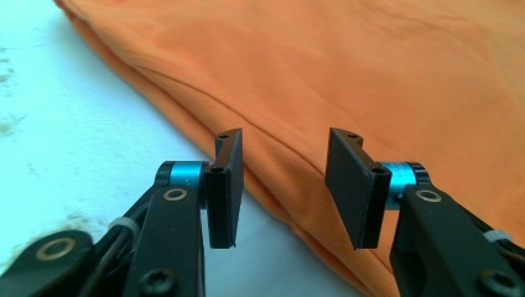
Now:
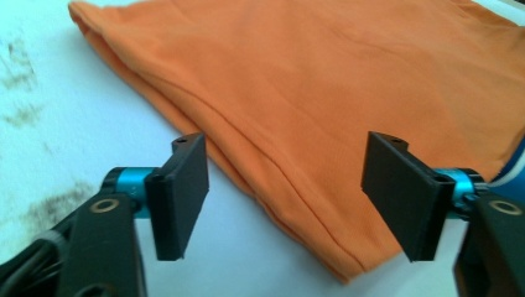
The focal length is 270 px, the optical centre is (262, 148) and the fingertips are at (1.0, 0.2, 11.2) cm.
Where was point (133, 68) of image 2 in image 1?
[129, 63]
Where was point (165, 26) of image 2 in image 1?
[165, 6]
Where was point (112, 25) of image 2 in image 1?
[101, 9]
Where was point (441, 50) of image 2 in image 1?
[500, 22]
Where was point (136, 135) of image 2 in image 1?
[139, 147]
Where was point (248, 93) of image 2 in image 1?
[271, 87]
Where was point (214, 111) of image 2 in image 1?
[232, 112]
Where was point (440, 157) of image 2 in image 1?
[511, 163]
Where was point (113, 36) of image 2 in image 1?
[102, 24]
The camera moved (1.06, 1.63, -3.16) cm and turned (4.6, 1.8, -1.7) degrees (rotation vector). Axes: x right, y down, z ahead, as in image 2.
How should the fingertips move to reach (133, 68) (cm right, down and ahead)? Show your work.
Same point in image 1: (129, 63)
Lens distortion: small
Corrected for the turn = (129, 63) rotated by (-4.6, -1.8, 1.7) degrees = (124, 81)
Shift in y = 81 - 68 = 13 px
Pixels from centre = 81 - 148 = -67 px
Depth = (focal length * move down - pixels from centre * move ahead) / shift = (270 * 1.63 - (-67) * (-3.16)) / 13 = (440.1 - 211.72) / 13 = 228.38 / 13 = 17.6 cm
Right of the camera = (x - centre x) * depth / focal length = (133 - 262) * 17.6 / 270 = -8.4 cm
Down from the camera = (y - centre y) * depth / focal length = (68 - 148) * 17.6 / 270 = -5.2 cm
Offset = (right, down, depth) - fingertips = (-8.4, -5.2, 17.6) - (1.0, 0.2, 11.2) = (-9.4, -5.4, 6.4) cm
Between the fingers? no
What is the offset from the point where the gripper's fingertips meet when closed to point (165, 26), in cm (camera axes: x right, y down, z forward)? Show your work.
Same point in image 1: (165, 6)
Lens distortion: small
Corrected for the turn = (165, 6) rotated by (-4.6, -1.8, 1.7) degrees = (163, 28)
Shift in x = 163 - 165 = -2 px, too small to triangulate
Depth ~ 22.8 cm
Right of the camera = (x - centre x) * depth / focal length = (165 - 262) * 22.8 / 270 = -8.2 cm
Down from the camera = (y - centre y) * depth / focal length = (26 - 148) * 22.8 / 270 = -10.3 cm
Offset = (right, down, depth) - fingertips = (-8.2, -10.3, 22.8) - (1.0, 0.2, 11.2) = (-9.2, -10.5, 11.6) cm
Between the fingers? no
